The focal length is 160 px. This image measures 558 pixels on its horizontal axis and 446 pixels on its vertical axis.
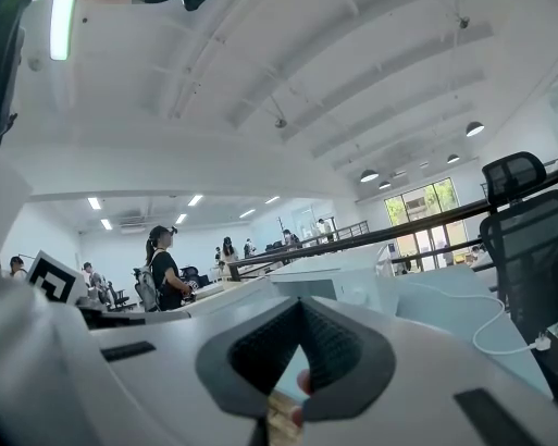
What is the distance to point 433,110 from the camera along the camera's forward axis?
272.5 cm

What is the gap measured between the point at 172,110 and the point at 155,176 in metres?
1.103

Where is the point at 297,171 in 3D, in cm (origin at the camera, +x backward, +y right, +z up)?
(-432.1, 48.5, 140.7)

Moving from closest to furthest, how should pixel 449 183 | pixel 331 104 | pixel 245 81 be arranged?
1. pixel 245 81
2. pixel 331 104
3. pixel 449 183

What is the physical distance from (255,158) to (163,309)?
10.089 ft

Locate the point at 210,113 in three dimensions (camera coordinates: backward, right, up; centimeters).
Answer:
(-266.9, -132.8, 201.3)

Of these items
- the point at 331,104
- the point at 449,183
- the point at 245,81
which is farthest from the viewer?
the point at 449,183

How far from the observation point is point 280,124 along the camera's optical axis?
7.678 ft

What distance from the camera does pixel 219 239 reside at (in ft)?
19.126

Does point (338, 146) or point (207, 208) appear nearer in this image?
point (338, 146)

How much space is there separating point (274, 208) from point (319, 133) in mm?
2838

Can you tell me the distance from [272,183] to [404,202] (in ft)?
16.430

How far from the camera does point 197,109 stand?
8.062ft

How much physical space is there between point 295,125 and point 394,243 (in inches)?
206.74

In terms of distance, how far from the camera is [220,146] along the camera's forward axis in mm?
2896

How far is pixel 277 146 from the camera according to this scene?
397.1 centimetres

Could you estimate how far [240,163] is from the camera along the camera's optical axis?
312.5cm

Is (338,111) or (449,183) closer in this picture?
(338,111)

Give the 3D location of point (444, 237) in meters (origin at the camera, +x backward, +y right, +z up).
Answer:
(-4.076, 5.737, -0.562)

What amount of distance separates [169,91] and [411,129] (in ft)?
19.306

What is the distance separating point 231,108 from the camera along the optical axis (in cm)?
271.3

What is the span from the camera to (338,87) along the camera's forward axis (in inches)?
102.81

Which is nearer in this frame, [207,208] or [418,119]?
[418,119]
